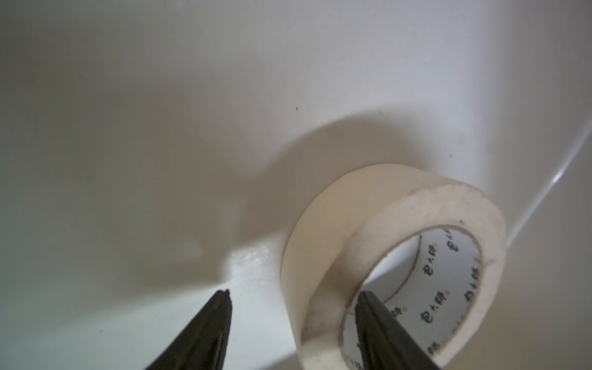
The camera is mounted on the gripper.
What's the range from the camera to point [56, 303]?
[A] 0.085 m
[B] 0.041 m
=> A
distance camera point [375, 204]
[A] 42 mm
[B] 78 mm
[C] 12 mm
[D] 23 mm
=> B
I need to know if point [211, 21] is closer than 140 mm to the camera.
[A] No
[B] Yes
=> B
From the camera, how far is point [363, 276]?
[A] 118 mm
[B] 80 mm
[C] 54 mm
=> B
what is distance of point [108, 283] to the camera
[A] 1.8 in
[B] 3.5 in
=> B
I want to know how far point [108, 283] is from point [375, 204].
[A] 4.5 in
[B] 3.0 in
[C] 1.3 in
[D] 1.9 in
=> A
